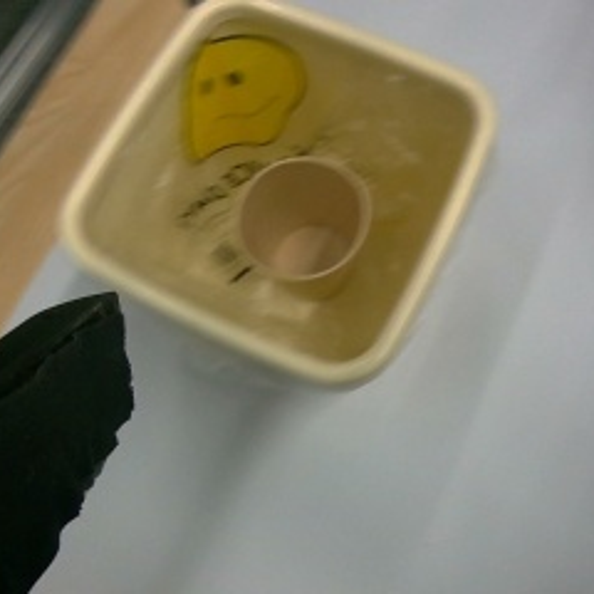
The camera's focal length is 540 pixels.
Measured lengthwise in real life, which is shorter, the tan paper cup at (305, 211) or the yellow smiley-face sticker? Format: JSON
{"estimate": "yellow smiley-face sticker"}
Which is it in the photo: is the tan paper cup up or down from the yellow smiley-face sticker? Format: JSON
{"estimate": "down"}
